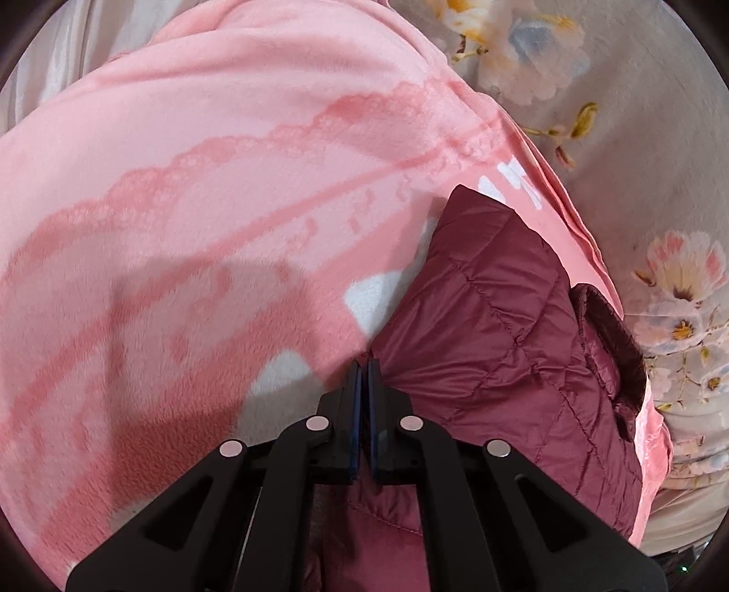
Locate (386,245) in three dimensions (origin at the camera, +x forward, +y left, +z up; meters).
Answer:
(0.168, -0.013, 0.030)

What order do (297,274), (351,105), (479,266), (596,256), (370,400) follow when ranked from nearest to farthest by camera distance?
(370,400) < (297,274) < (479,266) < (351,105) < (596,256)

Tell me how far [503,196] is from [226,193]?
29.1 centimetres

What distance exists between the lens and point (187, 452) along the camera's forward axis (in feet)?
0.238

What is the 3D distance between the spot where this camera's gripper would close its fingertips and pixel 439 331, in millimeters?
42

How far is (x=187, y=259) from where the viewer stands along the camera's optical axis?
0.106 metres

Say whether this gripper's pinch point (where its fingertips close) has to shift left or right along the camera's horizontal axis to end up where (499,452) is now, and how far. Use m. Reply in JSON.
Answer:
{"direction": "right", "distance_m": 0.037}

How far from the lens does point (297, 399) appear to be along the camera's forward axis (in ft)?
0.339

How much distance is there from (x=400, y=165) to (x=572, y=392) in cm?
22.9

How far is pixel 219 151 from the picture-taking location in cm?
14.0

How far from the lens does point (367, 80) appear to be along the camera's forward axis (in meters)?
0.190

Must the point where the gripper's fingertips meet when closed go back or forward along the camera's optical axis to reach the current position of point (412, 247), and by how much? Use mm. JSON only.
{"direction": "forward", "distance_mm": 48}

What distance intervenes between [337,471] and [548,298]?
8.06 inches

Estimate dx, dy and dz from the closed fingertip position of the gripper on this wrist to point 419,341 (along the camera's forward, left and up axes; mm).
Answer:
(1, -27, 13)

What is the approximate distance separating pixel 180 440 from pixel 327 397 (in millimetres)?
58

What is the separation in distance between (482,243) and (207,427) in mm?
183

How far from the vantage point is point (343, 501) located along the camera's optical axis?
0.084 meters

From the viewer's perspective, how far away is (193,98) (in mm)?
138

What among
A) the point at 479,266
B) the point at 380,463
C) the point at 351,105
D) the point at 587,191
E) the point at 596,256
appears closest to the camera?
the point at 380,463

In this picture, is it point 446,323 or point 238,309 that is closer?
point 238,309

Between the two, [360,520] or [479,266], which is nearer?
[360,520]

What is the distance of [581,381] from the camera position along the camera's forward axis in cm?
16.5

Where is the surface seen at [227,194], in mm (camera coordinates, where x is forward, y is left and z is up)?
(131, 74, 54)

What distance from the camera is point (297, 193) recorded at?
0.512 feet

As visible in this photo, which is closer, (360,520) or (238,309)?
(360,520)

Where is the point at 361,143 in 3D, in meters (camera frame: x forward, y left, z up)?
(0.204, 0.002, 0.123)

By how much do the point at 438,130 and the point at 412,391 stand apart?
0.794 feet
